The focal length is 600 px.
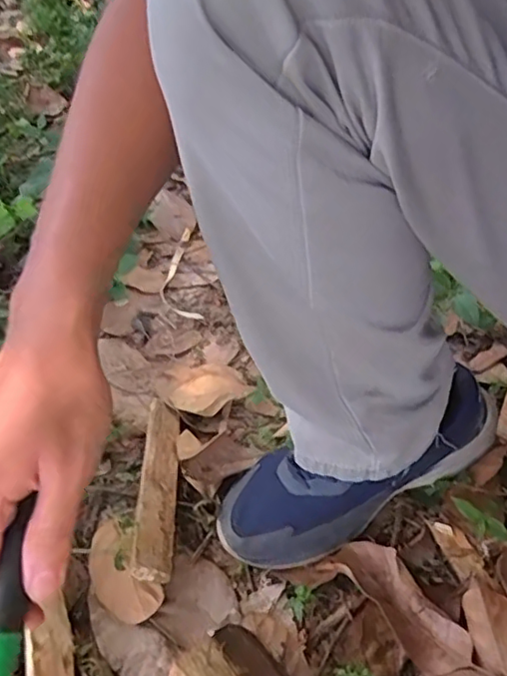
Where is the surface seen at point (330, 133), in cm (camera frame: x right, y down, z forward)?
(3.6, -9.5, 28.1)

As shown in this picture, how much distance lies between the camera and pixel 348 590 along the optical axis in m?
0.531

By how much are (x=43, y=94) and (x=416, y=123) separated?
1.196 m

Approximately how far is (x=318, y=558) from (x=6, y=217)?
0.595m

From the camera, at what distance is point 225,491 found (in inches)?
23.52

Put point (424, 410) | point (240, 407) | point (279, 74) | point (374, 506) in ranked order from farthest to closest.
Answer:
point (240, 407) > point (374, 506) > point (424, 410) > point (279, 74)

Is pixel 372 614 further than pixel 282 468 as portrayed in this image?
No

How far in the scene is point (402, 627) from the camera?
1.613ft

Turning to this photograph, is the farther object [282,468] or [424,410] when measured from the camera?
[282,468]

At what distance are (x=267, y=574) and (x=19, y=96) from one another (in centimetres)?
109.7

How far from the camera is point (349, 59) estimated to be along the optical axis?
9.88 inches

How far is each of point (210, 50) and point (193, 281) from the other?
595mm

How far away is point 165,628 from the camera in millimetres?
507

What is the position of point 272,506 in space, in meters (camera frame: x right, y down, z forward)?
(0.018, 0.153, 0.544)

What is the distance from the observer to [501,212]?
1.053 ft

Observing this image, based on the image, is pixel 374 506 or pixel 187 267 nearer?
pixel 374 506

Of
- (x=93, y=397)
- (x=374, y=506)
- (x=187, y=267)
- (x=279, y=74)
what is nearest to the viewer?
(x=279, y=74)

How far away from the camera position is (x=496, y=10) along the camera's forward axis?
263mm

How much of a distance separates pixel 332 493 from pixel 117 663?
22.6 centimetres

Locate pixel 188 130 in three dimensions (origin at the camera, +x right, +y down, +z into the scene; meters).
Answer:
(-0.034, -0.108, 0.315)

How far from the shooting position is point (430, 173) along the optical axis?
291 millimetres

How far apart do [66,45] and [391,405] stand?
1.216 meters

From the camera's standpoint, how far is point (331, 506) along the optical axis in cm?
54.0
